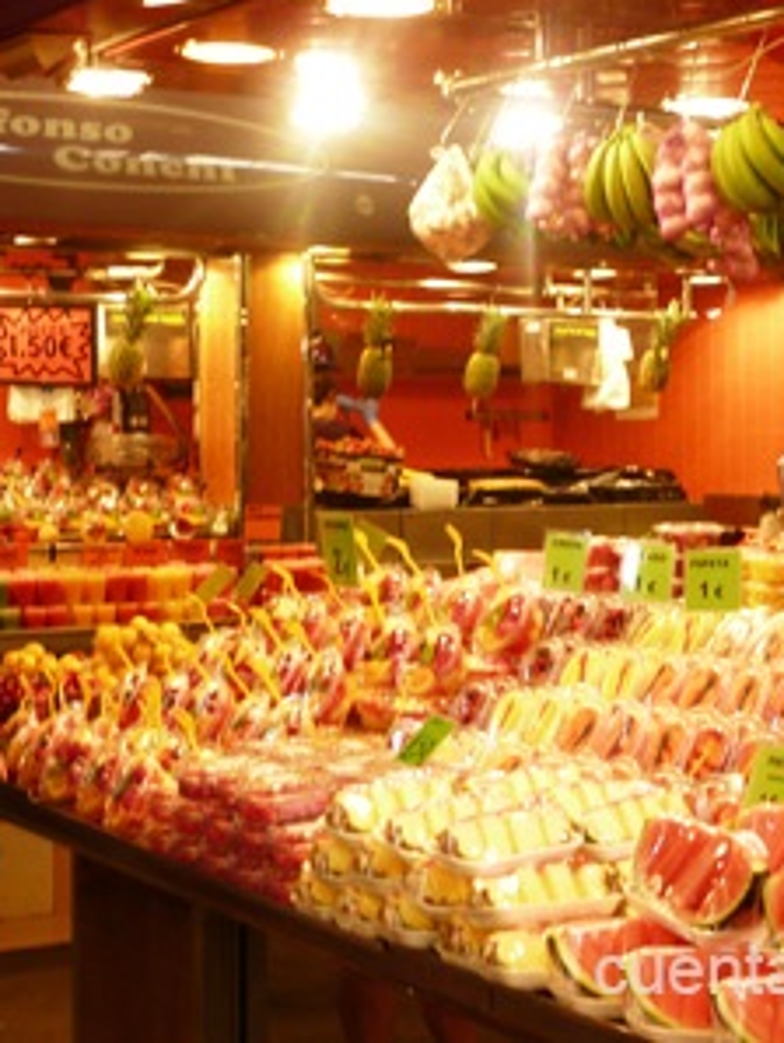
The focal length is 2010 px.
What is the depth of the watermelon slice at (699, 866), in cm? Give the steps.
Endpoints: (632, 868), (766, 868)
Actual size ~ 17.6 cm
Size in pixels = 766 - 632 = 134 px
Distance from the camera = focal length * actual size / size in pixels = 2010 * 17.6 / 134 = 264.0 cm
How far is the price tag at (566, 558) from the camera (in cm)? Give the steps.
Endpoints: (566, 531), (567, 592)
Actual size ~ 13.0 cm
Size in pixels = sqrt((567 - 566)**2 + (592 - 531)**2) = 61 px
Distance from the camera = focal length * actual size / size in pixels = 2010 * 13.0 / 61 = 428.4 cm
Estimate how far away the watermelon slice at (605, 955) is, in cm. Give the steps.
Endpoints: (556, 964), (686, 941)
Actual size ~ 17.6 cm
Size in pixels = sqrt((686 - 556)**2 + (964 - 941)**2) = 132 px
Distance from the camera = focal length * actual size / size in pixels = 2010 * 17.6 / 132 = 268.0 cm
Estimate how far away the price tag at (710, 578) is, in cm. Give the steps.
Endpoints: (714, 548), (714, 610)
Actual size ~ 12.1 cm
Size in pixels = 610 - 548 = 62 px
Distance from the camera = focal length * actual size / size in pixels = 2010 * 12.1 / 62 = 392.3 cm
